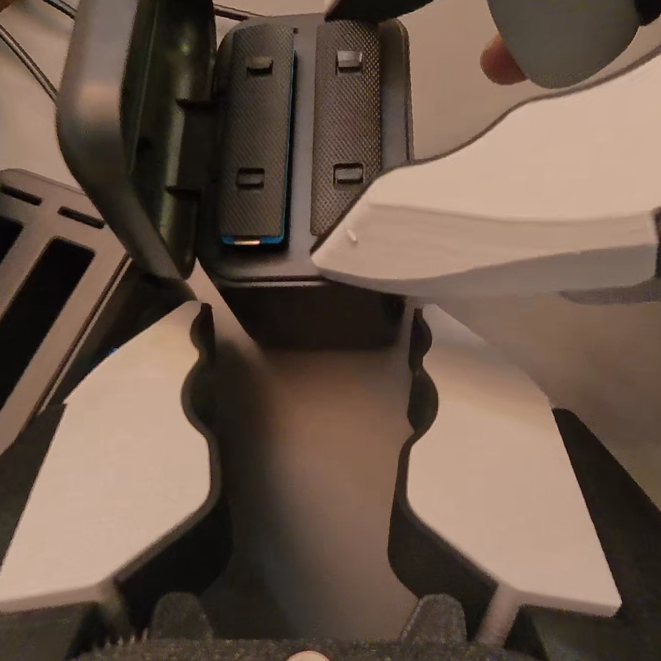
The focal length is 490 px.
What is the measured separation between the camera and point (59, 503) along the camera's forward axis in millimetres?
69

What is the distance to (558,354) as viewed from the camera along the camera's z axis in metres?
0.145

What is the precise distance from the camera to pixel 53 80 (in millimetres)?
193

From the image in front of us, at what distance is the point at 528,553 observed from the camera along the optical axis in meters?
0.066

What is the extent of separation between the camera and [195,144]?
114mm

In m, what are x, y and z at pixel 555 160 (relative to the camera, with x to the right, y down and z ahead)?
(0.030, -0.023, 0.068)

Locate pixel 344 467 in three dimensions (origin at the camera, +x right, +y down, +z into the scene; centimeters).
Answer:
(0.4, 3.8, 13.7)

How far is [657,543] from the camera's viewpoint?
0.069 metres

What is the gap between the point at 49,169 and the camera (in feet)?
0.586

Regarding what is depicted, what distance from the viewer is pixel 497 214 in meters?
0.070

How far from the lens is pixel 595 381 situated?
14.1 centimetres

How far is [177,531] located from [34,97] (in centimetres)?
19.5

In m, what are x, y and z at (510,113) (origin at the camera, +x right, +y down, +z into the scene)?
(0.026, -0.031, 0.073)
